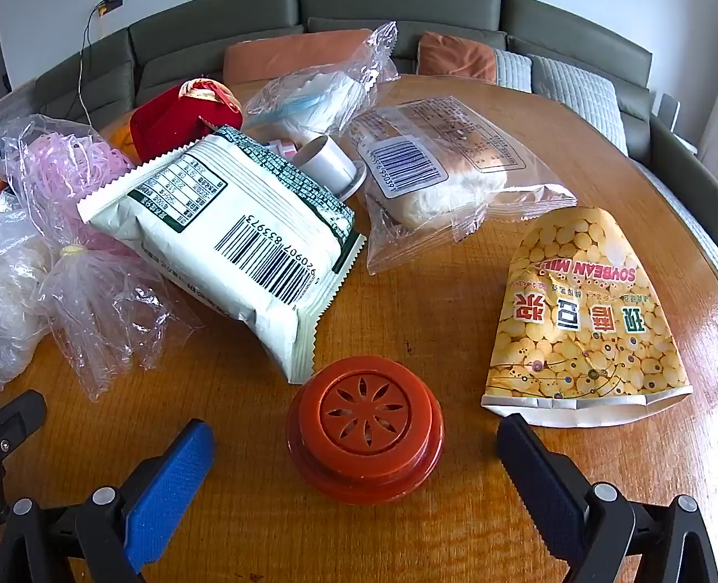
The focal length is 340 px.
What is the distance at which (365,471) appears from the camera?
6.8 cm

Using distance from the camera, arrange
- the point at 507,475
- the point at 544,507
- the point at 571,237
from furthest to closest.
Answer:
the point at 571,237 > the point at 507,475 > the point at 544,507

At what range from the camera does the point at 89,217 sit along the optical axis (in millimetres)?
92

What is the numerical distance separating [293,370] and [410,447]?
0.168 ft

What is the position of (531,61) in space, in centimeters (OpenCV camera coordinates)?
(61.5, -84.7, 91.2)

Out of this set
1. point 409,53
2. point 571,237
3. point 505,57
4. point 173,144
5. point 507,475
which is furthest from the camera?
point 409,53

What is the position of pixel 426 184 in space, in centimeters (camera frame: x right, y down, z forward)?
(2.9, -4.7, 14.3)

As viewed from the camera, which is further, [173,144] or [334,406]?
[173,144]

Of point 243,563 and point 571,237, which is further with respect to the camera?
point 571,237

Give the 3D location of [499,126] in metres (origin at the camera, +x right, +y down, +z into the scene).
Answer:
(0.138, -0.165, 0.290)

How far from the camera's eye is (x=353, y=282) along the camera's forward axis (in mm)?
144

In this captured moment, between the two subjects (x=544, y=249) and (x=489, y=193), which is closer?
(x=544, y=249)

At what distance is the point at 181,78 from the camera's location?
41.46 inches

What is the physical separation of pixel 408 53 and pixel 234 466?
52.11 inches

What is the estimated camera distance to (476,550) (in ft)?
0.245

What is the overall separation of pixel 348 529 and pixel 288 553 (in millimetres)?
19

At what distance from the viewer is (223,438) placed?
0.098 meters

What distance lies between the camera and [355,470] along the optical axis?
2.69 inches

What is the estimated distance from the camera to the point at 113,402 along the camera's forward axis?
0.335ft

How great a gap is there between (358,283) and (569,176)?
0.212 meters

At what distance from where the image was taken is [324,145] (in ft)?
0.466

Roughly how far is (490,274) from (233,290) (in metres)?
0.111
